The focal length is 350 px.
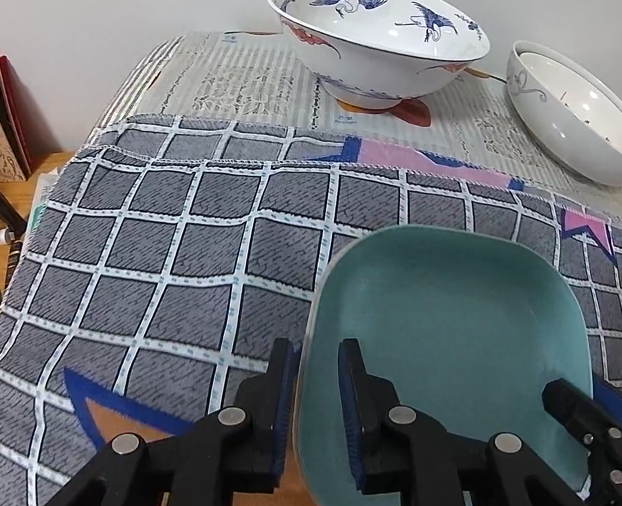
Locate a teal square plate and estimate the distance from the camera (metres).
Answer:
(444, 349), 0.147 metres

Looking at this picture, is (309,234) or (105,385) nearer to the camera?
(105,385)

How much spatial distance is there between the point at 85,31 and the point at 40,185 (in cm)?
20.9

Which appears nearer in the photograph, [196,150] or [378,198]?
[378,198]

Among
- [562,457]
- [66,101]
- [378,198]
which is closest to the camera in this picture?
[562,457]

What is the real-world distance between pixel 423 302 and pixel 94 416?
15.8cm

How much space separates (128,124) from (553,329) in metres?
0.304

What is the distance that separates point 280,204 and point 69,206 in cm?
14.3

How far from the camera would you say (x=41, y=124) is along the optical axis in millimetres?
415

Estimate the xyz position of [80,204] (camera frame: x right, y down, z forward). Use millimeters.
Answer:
(-152, -33, 192)

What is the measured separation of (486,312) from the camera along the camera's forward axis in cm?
15.4

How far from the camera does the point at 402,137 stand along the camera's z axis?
0.835ft

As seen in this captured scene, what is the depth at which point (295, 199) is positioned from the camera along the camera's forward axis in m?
0.194

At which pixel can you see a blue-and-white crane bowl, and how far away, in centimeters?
(377,33), 29.2 centimeters

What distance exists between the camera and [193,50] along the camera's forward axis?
297 mm

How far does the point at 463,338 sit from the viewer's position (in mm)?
150

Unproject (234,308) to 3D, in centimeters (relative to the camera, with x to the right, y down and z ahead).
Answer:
(-3.5, 2.6, 15.6)

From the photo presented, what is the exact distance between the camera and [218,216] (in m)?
0.192

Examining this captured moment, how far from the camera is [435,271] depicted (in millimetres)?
153
